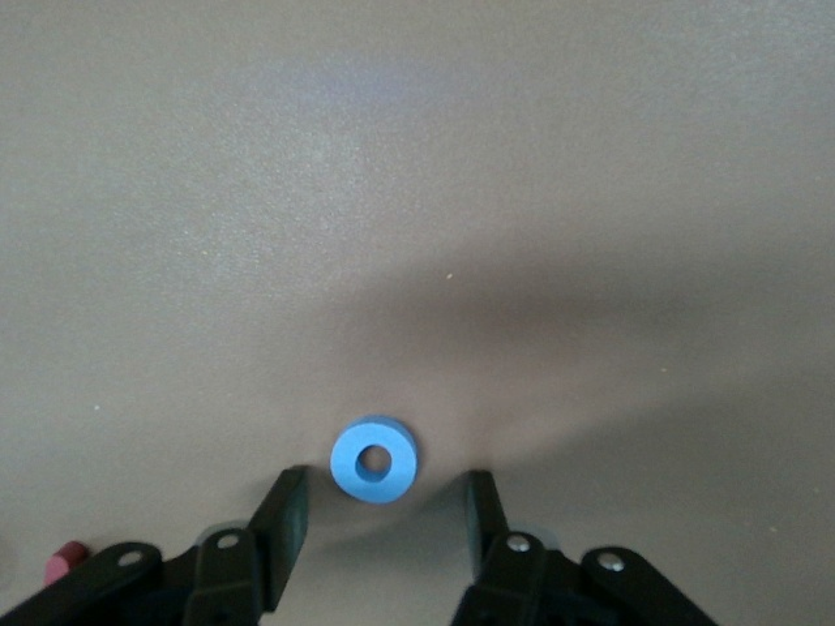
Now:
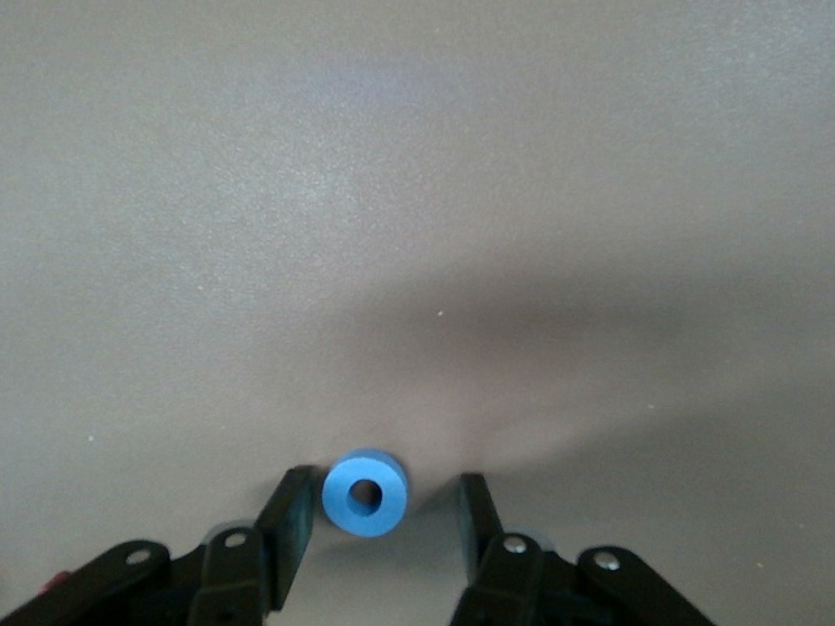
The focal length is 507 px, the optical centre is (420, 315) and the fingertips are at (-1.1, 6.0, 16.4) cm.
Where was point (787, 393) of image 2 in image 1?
[788, 381]
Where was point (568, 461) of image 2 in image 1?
[574, 451]
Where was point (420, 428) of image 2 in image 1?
[426, 418]
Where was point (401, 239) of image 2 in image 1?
[405, 227]
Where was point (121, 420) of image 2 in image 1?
[127, 390]
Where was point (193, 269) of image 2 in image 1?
[197, 234]
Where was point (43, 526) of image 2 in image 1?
[51, 495]
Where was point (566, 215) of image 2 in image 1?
[569, 207]
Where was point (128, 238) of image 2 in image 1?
[130, 202]
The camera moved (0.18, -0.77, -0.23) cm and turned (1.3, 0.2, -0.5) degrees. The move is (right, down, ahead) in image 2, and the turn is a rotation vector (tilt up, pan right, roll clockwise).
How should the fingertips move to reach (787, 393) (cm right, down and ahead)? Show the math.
In image 1: (788, 381)
Lens distortion: small
With the camera's turn undone = (788, 381) rotated by (-1.3, -0.2, 0.5) degrees = (786, 396)
Shift in y = 396 - 393 = 3 px, too small to triangulate
Depth ≈ 14.7 cm
Right of the camera ≈ 10.8 cm
Down from the camera ≈ 2.3 cm
From the fingertips = (right, down, depth) - fingertips = (10.8, 2.3, 14.7) - (-1.1, 6.0, 16.4) = (11.9, -3.7, -1.7) cm
Between the fingers? no
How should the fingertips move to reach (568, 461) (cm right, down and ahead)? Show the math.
In image 1: (574, 451)
Lens distortion: small
With the camera's turn undone = (574, 451) rotated by (-1.3, -0.2, 0.5) degrees = (572, 465)
Shift in x = 572 - 568 = 4 px, too small to triangulate
Depth ≈ 15.2 cm
Right of the camera = (x - centre x) · depth / focal length = (568 - 420) · 15.2 / 507 = 4.4 cm
Down from the camera = (y - centre y) · depth / focal length = (461 - 315) · 15.2 / 507 = 4.4 cm
From the fingertips = (right, down, depth) - fingertips = (4.4, 4.4, 15.2) - (-1.1, 6.0, 16.4) = (5.5, -1.6, -1.2) cm
Between the fingers? no
